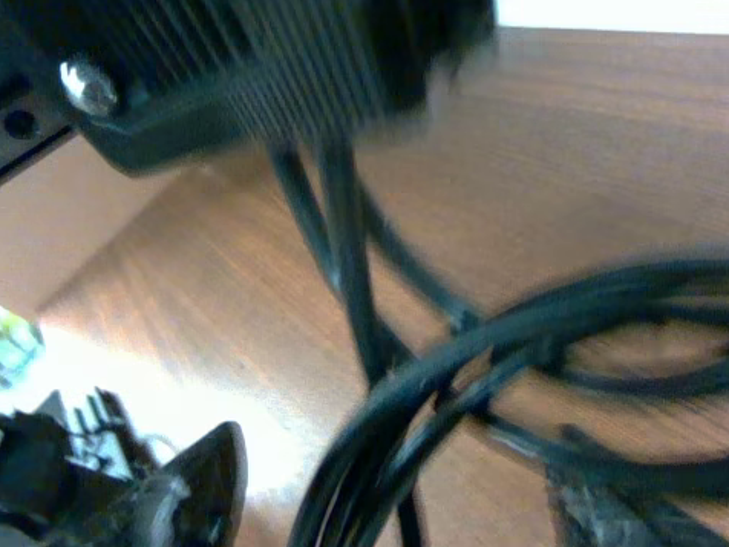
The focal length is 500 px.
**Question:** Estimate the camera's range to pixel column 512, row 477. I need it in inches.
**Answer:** ~13.8 inches

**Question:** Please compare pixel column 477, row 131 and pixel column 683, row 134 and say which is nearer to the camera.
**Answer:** pixel column 683, row 134

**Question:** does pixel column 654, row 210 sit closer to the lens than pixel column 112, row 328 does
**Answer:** yes

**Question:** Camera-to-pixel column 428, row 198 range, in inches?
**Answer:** ~22.6 inches

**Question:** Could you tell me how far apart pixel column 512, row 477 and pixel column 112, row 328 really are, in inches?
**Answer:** ~24.2 inches

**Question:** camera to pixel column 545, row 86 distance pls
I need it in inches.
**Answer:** ~23.3 inches

